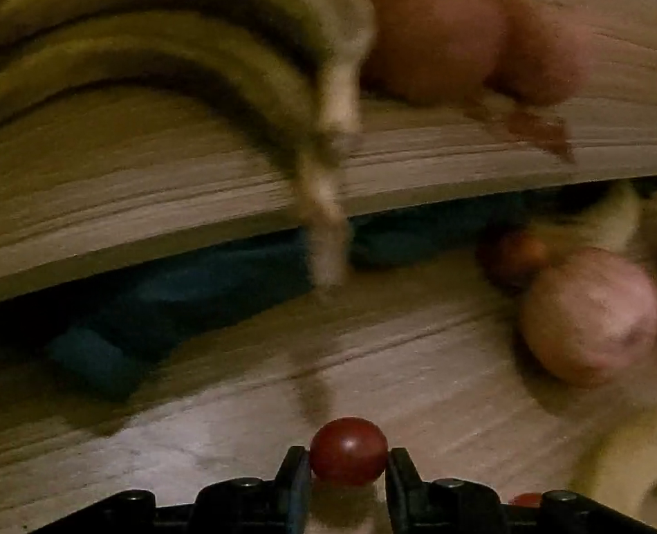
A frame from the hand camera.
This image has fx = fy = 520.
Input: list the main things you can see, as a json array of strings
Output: ["bananas", "small round red fruit", "round pinkish-brown produce", "dark teal cloth", "wooden shelf", "wooden surface", "black gripper"]
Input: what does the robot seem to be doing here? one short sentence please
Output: it seems to be picking up or placing a small round red fruit with its gripper.
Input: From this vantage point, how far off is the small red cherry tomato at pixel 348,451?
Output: 5.7 in
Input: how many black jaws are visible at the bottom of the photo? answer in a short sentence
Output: there are two black jaws.
